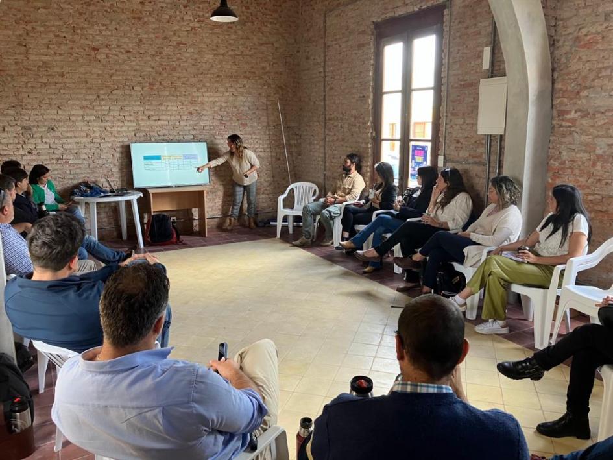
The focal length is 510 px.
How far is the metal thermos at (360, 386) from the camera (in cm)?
183.2
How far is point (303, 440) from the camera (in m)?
1.970
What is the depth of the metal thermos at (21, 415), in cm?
245.9
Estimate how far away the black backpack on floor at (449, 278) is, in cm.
462.5
